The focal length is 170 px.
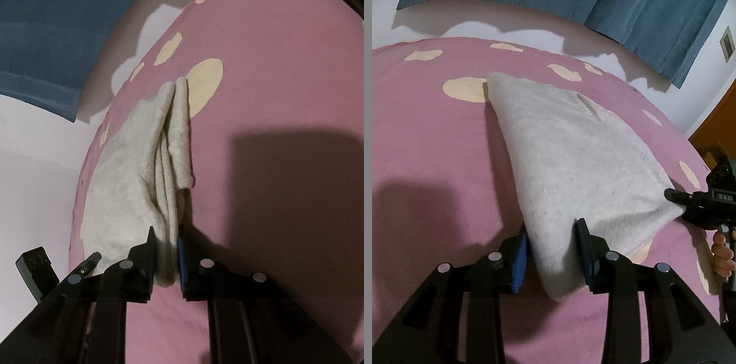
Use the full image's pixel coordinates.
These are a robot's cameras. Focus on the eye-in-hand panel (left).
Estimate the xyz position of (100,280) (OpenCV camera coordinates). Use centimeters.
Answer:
(-3.7, 4.5, 6.3)

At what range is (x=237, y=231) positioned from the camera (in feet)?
0.32

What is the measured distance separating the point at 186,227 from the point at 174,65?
25.5 centimetres

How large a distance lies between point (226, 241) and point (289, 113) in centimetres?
9.1

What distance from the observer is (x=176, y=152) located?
14.8cm

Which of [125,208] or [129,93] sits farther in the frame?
[129,93]

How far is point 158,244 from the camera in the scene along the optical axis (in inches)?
4.32

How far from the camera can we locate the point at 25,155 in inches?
32.88

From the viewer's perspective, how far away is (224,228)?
4.18 inches

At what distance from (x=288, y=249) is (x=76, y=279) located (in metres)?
0.10

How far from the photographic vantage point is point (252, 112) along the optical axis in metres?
0.11

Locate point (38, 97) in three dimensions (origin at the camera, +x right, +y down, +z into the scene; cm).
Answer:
(-63.7, -39.9, 49.7)

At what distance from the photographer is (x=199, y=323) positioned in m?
0.09

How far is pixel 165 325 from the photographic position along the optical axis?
10.5 centimetres

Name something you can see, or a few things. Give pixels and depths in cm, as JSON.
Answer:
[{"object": "garment", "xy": [135, 174], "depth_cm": 15.1}]

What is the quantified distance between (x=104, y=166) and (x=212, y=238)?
8.54 inches

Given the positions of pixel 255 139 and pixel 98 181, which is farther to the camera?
pixel 98 181

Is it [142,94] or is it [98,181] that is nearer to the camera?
[98,181]
